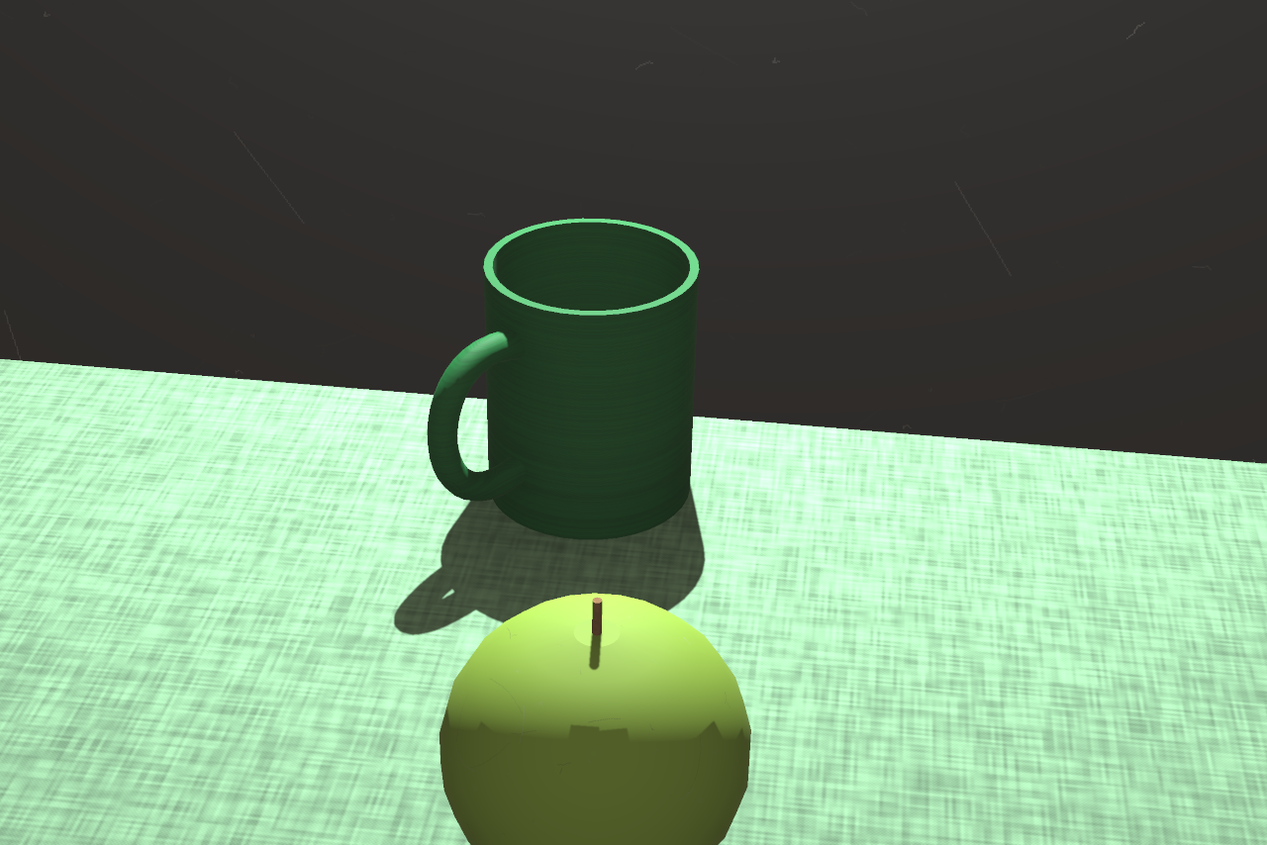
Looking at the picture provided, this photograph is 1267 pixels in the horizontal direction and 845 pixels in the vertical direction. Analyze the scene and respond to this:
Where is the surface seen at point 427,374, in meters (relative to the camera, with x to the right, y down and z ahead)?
(-0.098, -0.023, 0.907)

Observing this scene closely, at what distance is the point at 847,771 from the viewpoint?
1.827 feet

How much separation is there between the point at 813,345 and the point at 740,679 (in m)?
0.307

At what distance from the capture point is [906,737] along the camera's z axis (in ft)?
1.870

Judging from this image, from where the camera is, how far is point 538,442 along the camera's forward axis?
639 millimetres

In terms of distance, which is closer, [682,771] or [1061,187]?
[682,771]

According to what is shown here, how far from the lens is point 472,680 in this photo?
1.607 feet

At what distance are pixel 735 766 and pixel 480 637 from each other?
0.467 ft

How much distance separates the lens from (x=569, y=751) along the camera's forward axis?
1.532ft

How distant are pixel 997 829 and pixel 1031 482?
185 mm

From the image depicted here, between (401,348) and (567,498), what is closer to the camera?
(567,498)

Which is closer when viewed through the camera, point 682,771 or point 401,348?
point 682,771

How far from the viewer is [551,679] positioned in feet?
1.560

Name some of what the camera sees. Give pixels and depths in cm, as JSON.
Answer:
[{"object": "mug", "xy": [579, 380], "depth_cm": 62.2}]

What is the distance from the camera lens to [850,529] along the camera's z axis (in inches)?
26.10

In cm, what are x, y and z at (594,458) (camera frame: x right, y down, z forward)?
(-1.3, 1.2, 63.8)

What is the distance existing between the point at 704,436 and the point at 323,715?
0.662 ft

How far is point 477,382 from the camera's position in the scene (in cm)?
90.6
